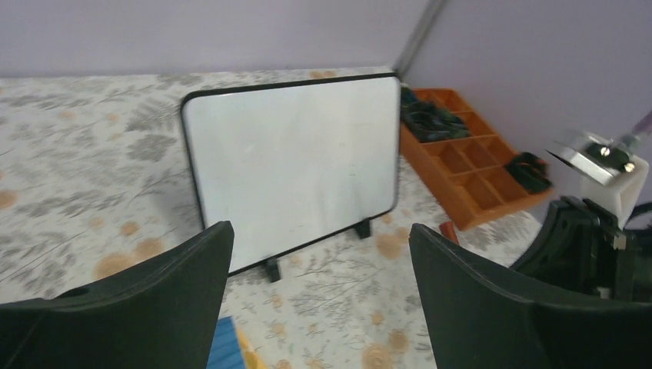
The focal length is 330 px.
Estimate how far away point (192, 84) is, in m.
0.616
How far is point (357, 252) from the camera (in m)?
0.491
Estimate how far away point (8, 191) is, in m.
0.391
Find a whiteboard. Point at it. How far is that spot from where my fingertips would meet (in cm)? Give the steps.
Where the fingertips would meet: at (322, 229), depth ≈ 14.9 cm
Whiteboard: at (293, 142), depth ≈ 38.8 cm
Forward = object depth − fingertip depth = 38.8 − 14.9 = 23.9 cm
Right of the fingertips ≈ -3.8 cm
Down from the fingertips ≈ -7.2 cm
Distance = √(forward² + right² + down²) = √(23.9² + (-3.8)² + (-7.2)²) = 25.2 cm
